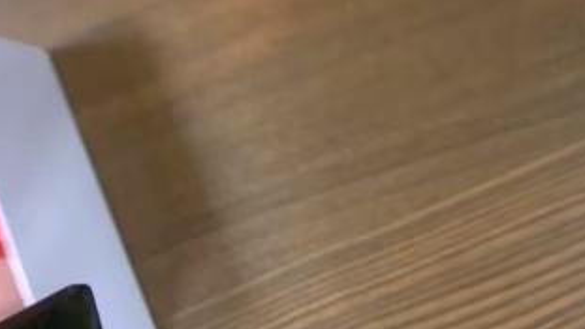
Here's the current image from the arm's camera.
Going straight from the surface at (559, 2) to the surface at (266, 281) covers 23.1 centimeters.
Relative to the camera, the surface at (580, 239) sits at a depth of 32.2 centimeters.
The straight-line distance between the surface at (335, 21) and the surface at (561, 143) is 14.8 centimeters.
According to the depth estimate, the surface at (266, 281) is 36.3 centimeters from the camera.
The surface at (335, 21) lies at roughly 35.3 centimeters from the camera.
